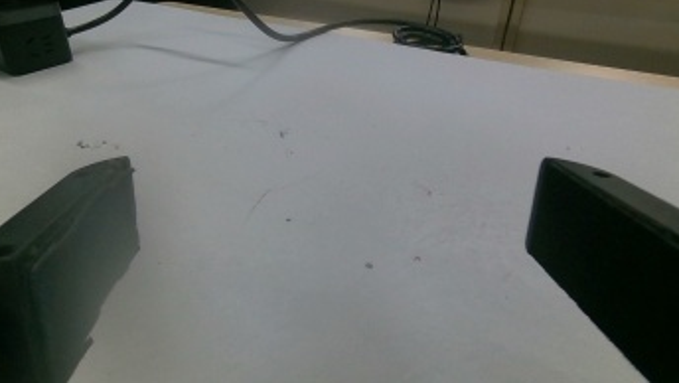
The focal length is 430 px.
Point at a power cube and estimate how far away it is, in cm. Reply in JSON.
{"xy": [22, 36], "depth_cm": 37.6}
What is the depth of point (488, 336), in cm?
15.5
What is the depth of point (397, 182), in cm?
24.0
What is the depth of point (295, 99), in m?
0.336
